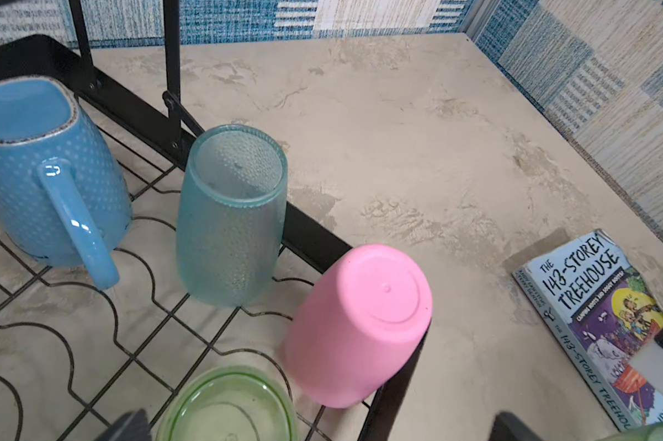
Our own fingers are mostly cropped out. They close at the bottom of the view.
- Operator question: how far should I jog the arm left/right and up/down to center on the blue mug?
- 152 millimeters left and 20 millimeters up.
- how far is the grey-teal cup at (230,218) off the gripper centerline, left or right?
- 50 millimeters left.
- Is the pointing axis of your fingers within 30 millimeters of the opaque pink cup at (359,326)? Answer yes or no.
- No.
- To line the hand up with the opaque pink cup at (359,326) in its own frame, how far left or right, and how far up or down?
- 21 millimeters right and 47 millimeters down.
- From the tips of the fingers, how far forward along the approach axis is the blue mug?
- 133 millimeters.
